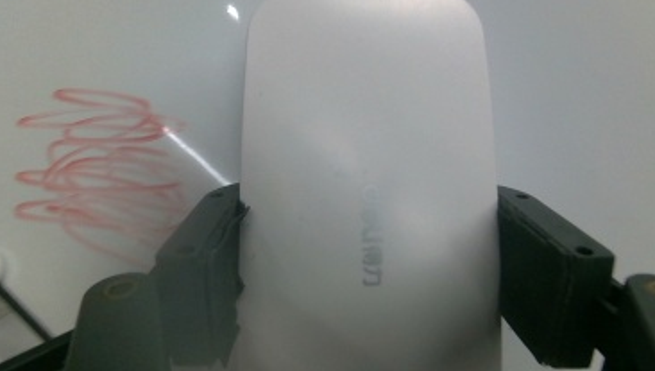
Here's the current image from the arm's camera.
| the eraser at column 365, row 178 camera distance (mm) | 85 |
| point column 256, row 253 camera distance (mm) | 85 |
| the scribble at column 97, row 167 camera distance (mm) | 123 |
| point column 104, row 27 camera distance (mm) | 129 |
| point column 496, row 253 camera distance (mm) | 86 |
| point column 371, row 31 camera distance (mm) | 91 |
